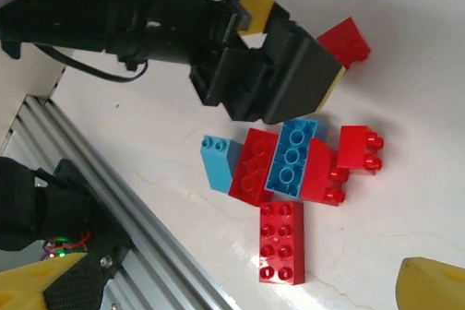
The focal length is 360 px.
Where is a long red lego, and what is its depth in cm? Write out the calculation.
Location: (282, 217)
Opposite edges: (282, 202), (282, 283)
Apparent size = 283 − 202 = 81 px
Actual size ≈ 6.1 cm
Depth = focal length × actual size ÷ apparent size = 360 × 6.1 ÷ 81 = 27.1 cm
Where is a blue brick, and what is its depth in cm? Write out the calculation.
Location: (288, 165)
Opposite edges: (285, 195), (307, 119)
Apparent size = √((307 − 285)² + (195 − 119)²) = 79 px
Actual size ≈ 6.5 cm
Depth = focal length × actual size ÷ apparent size = 360 × 6.5 ÷ 79 = 29.6 cm
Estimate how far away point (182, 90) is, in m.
0.419
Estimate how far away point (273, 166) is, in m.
0.300
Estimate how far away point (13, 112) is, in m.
0.652
